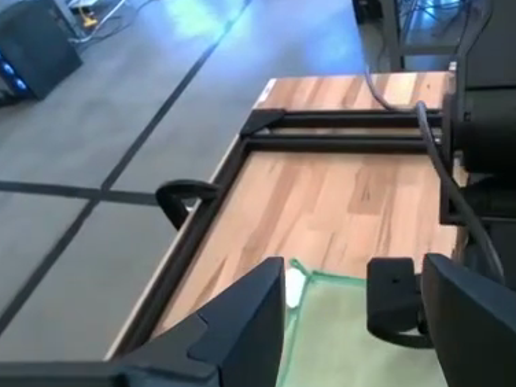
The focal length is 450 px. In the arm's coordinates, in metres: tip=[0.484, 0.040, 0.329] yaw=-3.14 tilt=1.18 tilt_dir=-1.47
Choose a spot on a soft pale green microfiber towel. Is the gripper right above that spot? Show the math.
Soft pale green microfiber towel: pixel (362, 386)
Spot straight below the gripper: below the picture
Offset right in the picture ~ -0.036 m
Offset up in the picture ~ 0.117 m
Picture right, in the arm's axes = (cos(yaw), sin(yaw)) = (cos(-3.14), sin(-3.14)) = (-1.000, -0.002)
Picture up, in the arm's axes = (-sin(yaw), cos(yaw)) = (0.002, -1.000)
Move = offset right * picture right + offset up * picture up = -0.036 * (-1.000, -0.002) + 0.117 * (0.002, -1.000) = (0.036, -0.117) m
Goal = tip + move = (0.484, 0.040) + (0.036, -0.117) = (0.520, -0.077) m
Distance to move = sqrt(0.036**2 + (-0.117)**2) = 0.122 m
Lined up (within 0.02 m)? 0.122 >= 0.02, so no
